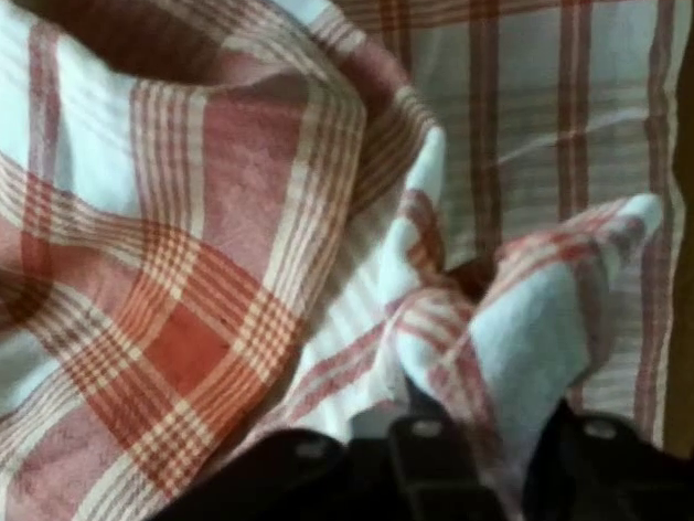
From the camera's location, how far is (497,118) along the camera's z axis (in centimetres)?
27.4

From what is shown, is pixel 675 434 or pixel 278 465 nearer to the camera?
pixel 278 465

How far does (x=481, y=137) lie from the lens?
0.275 metres

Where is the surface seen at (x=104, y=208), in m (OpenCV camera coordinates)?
(-0.067, -0.014, 0.223)

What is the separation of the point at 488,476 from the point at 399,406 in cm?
2.0

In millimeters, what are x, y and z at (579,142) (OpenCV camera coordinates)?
(78, -39, 280)

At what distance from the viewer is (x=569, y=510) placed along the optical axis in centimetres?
12.4

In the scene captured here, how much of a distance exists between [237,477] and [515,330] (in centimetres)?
5.5

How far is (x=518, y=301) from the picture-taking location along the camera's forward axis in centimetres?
13.9

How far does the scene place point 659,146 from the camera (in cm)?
28.6

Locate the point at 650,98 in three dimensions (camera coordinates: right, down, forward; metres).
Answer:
(0.102, -0.054, 0.281)

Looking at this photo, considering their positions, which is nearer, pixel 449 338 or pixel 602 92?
pixel 449 338

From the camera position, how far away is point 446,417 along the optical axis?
5.27 inches

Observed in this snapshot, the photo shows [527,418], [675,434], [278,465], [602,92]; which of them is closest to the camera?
[278,465]

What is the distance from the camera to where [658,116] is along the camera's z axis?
11.14 inches

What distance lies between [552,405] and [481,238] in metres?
0.145

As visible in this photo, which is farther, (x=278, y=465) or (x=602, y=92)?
(x=602, y=92)

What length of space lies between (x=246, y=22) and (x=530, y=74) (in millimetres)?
103

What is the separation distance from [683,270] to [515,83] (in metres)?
0.106

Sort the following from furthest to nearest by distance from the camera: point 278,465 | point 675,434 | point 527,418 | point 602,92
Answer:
point 675,434 → point 602,92 → point 527,418 → point 278,465

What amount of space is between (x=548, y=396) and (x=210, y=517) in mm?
65

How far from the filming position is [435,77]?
0.267 metres

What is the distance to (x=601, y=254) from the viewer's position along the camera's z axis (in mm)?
144
